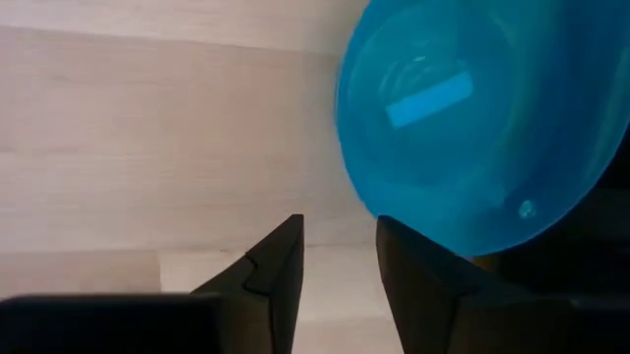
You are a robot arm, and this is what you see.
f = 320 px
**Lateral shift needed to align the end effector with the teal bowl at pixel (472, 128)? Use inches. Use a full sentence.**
The TCP must translate sideways to align with the teal bowl at pixel (472, 128), by 2.6 inches to the right.

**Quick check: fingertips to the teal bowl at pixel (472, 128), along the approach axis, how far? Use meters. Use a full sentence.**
In the gripper's forward direction, the gap from the tips to the teal bowl at pixel (472, 128) measures 0.055 meters.

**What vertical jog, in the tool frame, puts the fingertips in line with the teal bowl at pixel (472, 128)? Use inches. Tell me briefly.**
You'd move 0.9 inches up.

